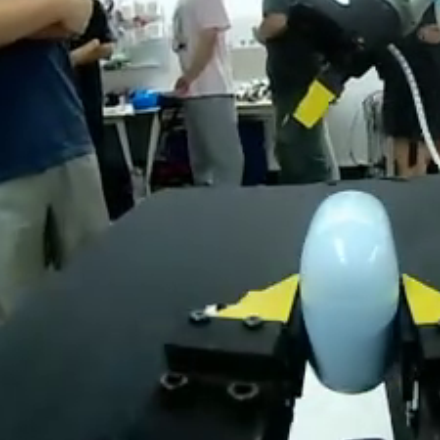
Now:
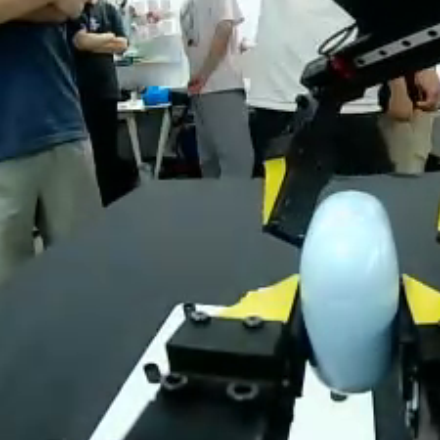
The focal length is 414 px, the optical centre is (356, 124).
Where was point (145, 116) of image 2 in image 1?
[135, 120]
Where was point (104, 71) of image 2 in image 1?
[95, 77]
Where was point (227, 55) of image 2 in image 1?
[213, 60]
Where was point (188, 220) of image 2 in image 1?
[203, 228]
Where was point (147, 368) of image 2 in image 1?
hidden
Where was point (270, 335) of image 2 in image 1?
on the gripper
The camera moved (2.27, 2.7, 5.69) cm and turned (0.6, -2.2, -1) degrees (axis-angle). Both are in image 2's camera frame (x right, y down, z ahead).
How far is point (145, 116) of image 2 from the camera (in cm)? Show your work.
Same point in image 1: (135, 120)
Lens distortion: too large to triangulate
Estimated depth ≈ 286.5 cm
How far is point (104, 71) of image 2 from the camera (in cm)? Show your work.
Same point in image 1: (95, 77)
Lens distortion: too large to triangulate
Estimated depth ≈ 211.1 cm
